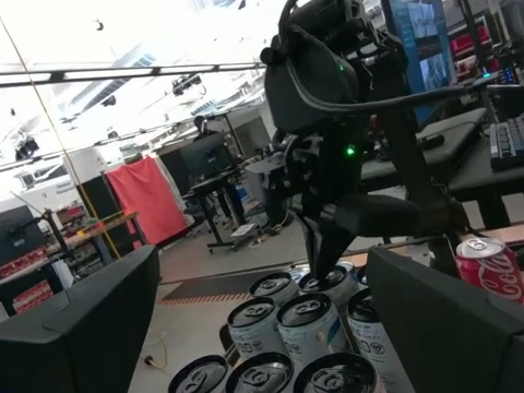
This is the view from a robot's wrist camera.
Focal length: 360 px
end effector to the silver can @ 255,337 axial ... 178 millimeters
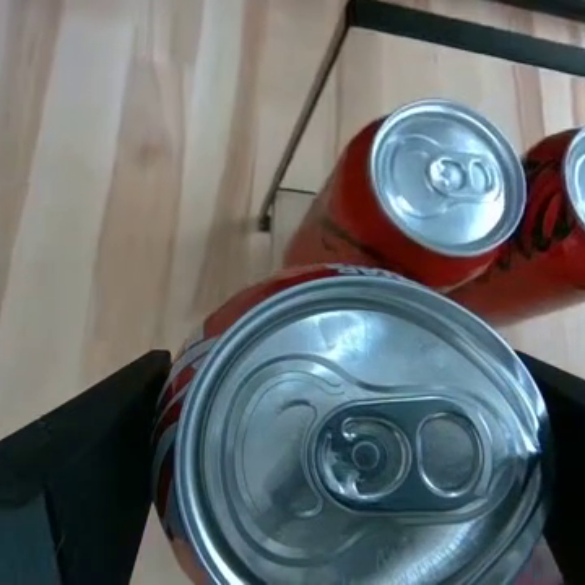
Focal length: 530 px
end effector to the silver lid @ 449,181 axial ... 72 millimeters
